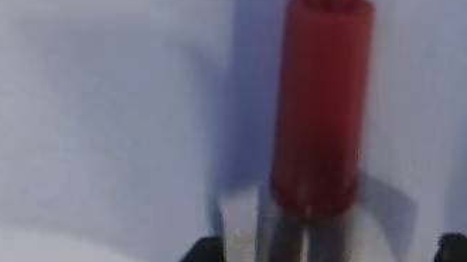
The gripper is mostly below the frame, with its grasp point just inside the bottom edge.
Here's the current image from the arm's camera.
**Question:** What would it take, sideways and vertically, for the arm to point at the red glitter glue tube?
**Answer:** 0.004 metres left, 0.009 metres up

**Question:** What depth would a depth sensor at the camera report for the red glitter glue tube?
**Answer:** roughly 0.111 metres

